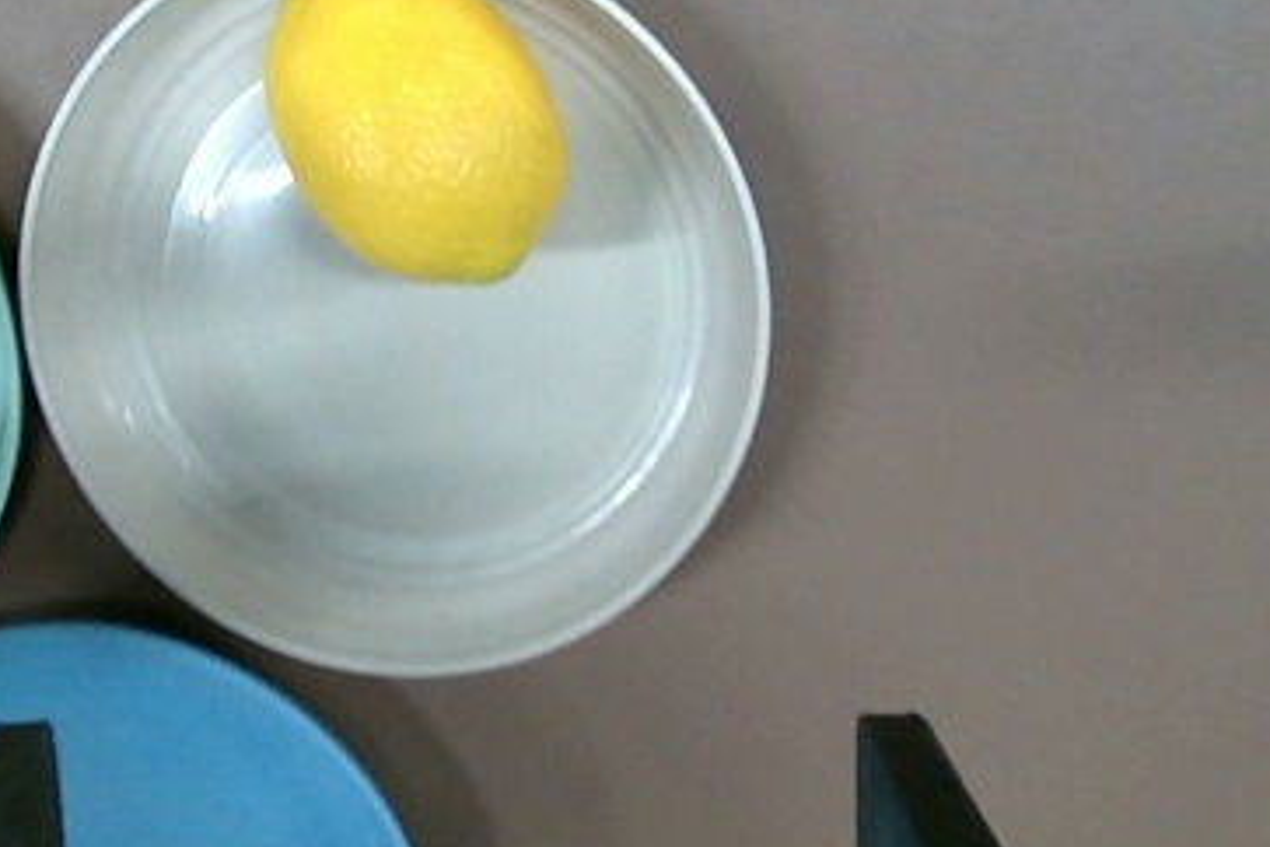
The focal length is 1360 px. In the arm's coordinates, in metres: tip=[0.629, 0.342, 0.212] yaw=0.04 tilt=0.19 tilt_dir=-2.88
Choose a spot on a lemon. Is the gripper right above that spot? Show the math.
Lemon: at (421, 113)
Going straight down, the gripper lands at: (639, 356)
Gap right in the picture ≈ -0.043 m
Gap up in the picture ≈ 0.066 m
Picture right, in the arm's axes = (cos(yaw), sin(yaw)) = (cos(0.04), sin(0.04)) = (0.999, 0.040)
Picture up, in the arm's axes = (-sin(yaw), cos(yaw)) = (-0.040, 0.999)
Move = gap right · picture right + gap up · picture up = -0.043 · (0.999, 0.040) + 0.066 · (-0.040, 0.999) = (-0.046, 0.064) m
Goal = tip + move = (0.629, 0.342) + (-0.046, 0.064) = (0.583, 0.406) m
Distance to move = √((-0.046)² + 0.064²) = 0.079 m
Lined up (within 0.02 m)? 0.079 ≥ 0.02, so no
